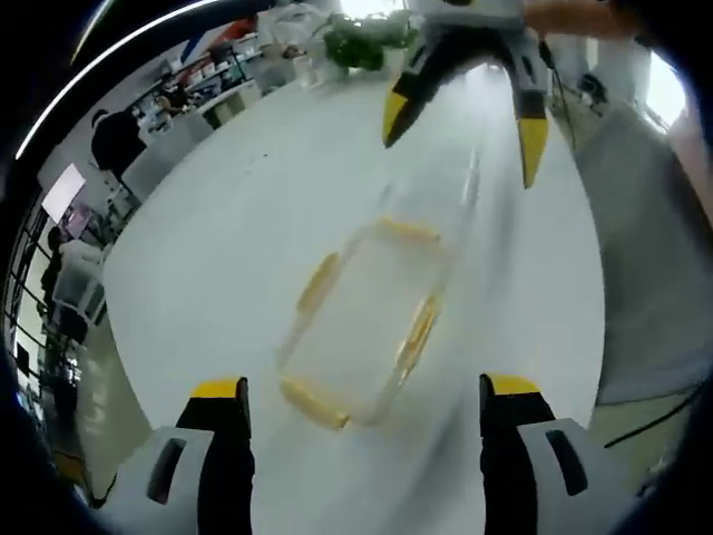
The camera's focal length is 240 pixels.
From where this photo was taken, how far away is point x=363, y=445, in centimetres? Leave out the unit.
14.8
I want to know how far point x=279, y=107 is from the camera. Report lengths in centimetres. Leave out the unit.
63.9
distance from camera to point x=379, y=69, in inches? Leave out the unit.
23.1
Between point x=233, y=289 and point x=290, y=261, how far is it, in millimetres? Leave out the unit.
81
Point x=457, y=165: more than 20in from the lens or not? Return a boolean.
False
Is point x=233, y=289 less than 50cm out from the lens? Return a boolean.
True
